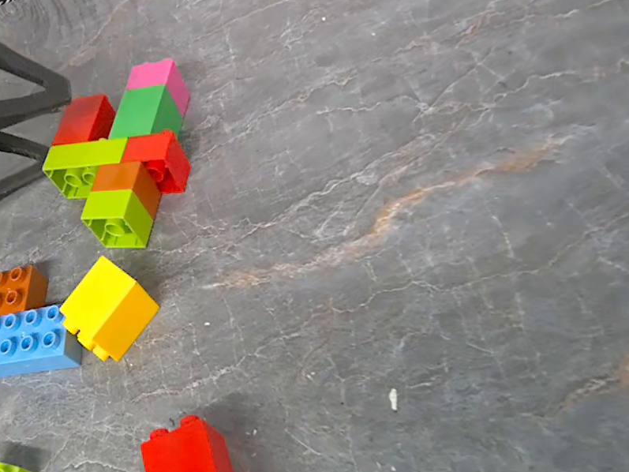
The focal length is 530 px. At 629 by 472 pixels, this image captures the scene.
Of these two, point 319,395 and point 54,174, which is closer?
point 319,395

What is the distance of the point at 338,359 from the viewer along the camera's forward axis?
26.3cm

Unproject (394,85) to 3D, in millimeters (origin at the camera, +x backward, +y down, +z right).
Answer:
(-341, -77, 38)

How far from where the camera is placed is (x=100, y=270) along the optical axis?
10.89 inches

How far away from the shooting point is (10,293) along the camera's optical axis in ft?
0.963

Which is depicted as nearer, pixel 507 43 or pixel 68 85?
pixel 68 85

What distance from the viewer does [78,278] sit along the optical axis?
0.318 metres

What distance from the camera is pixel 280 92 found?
1.178ft

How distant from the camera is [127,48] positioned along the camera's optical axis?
424mm

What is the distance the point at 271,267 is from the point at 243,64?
0.154m

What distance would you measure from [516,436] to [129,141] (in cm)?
24.6

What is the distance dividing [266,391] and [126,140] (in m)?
0.171

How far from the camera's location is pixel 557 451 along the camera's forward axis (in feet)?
0.760

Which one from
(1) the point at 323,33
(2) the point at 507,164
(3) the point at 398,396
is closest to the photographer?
(3) the point at 398,396

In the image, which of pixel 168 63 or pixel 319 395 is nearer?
pixel 319 395

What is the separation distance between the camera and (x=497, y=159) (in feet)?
0.996

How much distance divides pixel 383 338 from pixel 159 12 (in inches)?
12.44

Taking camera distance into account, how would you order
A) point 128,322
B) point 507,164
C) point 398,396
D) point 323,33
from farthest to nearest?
point 323,33 > point 507,164 > point 128,322 > point 398,396

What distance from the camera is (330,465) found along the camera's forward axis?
9.36 inches

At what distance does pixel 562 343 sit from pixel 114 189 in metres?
0.229

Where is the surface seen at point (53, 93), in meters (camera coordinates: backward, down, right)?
(-0.294, -0.081, -0.153)

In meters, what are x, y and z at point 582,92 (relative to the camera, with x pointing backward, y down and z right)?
(-0.313, -0.060, 0.117)

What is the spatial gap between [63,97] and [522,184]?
244 mm
